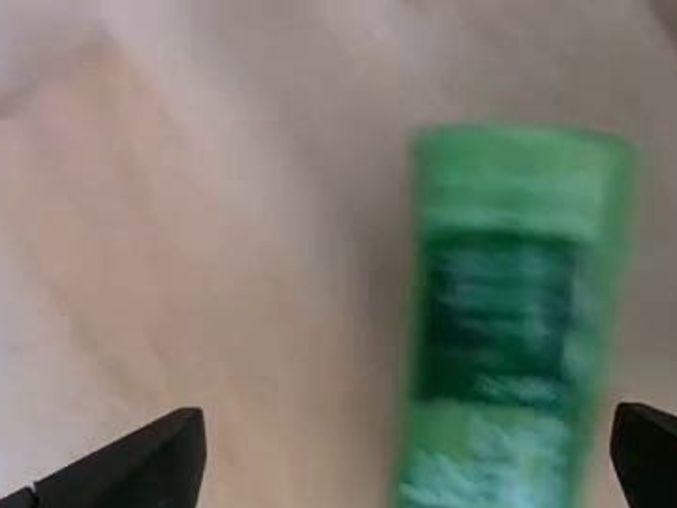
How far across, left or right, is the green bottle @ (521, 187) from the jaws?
Right 14 millimeters

